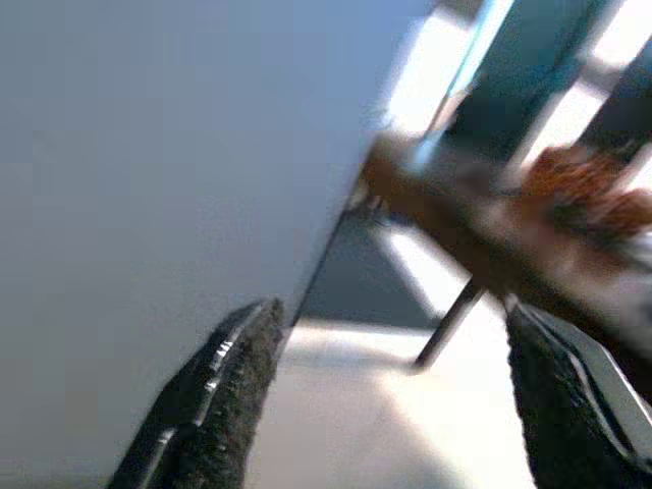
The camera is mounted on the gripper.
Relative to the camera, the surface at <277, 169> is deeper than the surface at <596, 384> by 0.38 m.
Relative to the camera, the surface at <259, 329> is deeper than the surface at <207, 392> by 0.02 m.
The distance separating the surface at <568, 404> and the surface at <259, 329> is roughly 0.07 m.
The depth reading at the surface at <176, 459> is 0.07 m.
